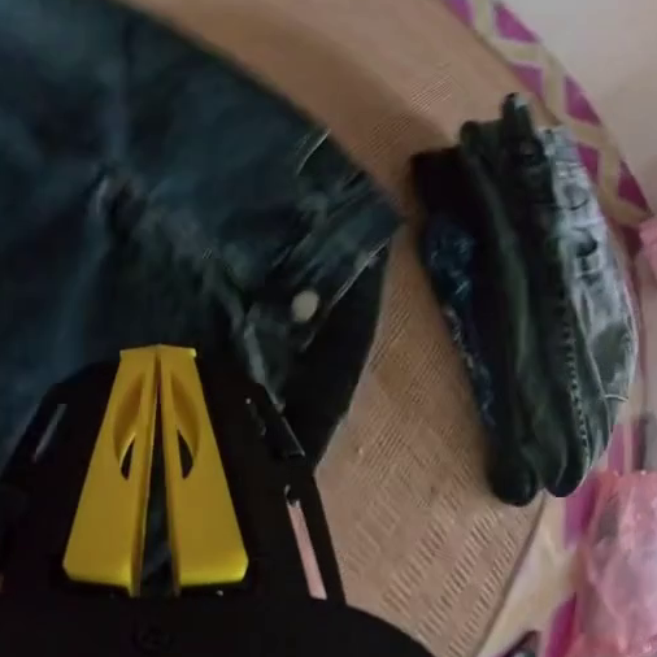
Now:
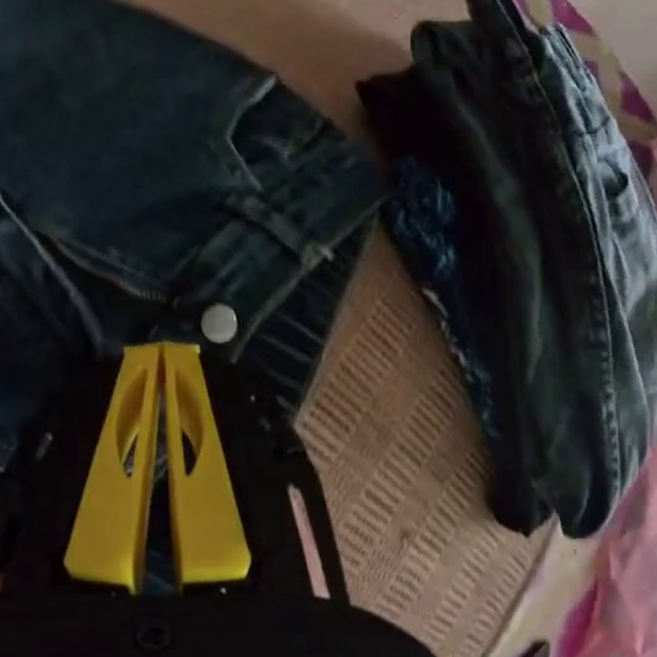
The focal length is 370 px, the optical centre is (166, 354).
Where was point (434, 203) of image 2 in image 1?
[459, 247]
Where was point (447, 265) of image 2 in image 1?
[463, 291]
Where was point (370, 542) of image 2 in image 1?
[410, 489]
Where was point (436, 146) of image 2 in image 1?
[464, 206]
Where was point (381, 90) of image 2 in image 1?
[428, 163]
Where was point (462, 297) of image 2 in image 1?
[474, 314]
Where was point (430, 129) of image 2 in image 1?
[460, 194]
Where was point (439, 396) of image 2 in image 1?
[455, 388]
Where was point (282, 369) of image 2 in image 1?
[358, 342]
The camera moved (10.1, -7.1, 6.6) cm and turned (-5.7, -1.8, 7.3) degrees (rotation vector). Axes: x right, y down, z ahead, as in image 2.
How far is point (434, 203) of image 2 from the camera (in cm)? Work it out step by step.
Match in image 1: (459, 247)
Lens distortion: too large to triangulate
Estimated depth ≈ 21.5 cm
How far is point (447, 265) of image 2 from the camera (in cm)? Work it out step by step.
Match in image 1: (463, 291)
Lens distortion: too large to triangulate
Estimated depth ≈ 22.8 cm
